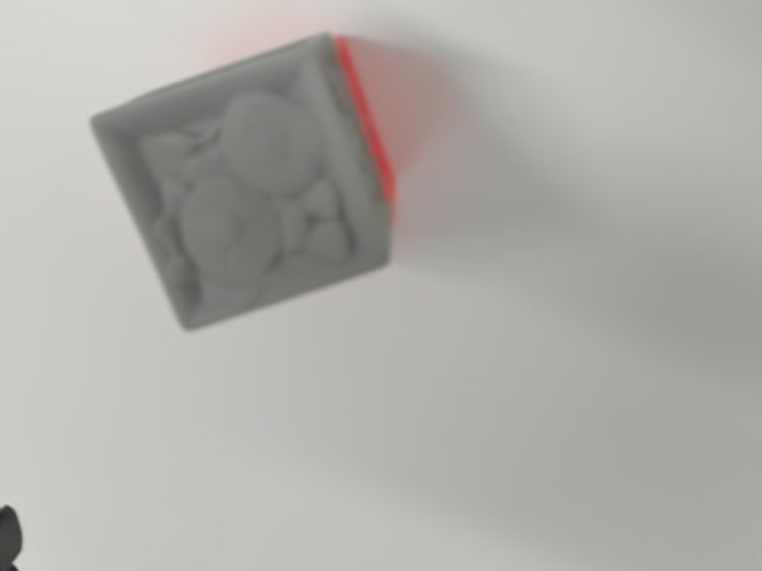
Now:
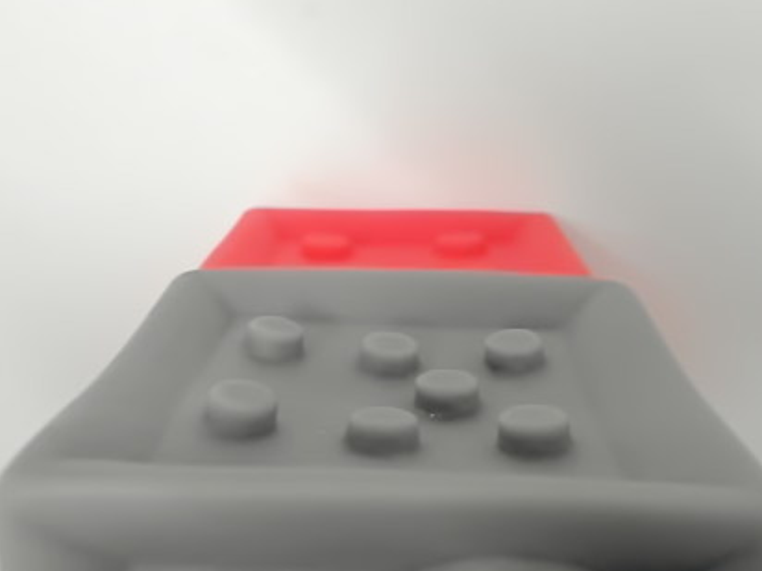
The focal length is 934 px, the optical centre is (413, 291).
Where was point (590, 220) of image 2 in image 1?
[362, 30]
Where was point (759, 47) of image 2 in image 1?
out of view
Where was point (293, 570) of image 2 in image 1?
[187, 127]
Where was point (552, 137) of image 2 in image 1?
out of view
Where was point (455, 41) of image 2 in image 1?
out of view
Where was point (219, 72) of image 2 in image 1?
[152, 21]
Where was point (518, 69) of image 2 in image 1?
out of view
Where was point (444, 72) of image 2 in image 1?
out of view
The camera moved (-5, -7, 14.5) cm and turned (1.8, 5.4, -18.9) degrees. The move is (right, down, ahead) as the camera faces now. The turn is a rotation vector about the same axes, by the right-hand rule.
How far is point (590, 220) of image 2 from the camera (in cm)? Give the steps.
In image 1: (362, 30)
Lens distortion: small
With the camera's turn undone = (362, 30) rotated by (-1.8, -5.4, 18.9) degrees = (358, 43)
Disparity in x = 358 − 590 = -232 px
Pixels from centre = 358 − 413 = -55 px
Depth = (focal length × move right − pixels from centre × move ahead) / disparity = (934 × (-5) − (-55) × 14.5) / (-232) = (-4670 − (-797.5)) / (-232) = -3872.5 / (-232) = 16.7 cm
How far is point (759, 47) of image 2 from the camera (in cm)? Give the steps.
In image 1: out of view, so can't triangulate
Depth ≈ 15.7 cm
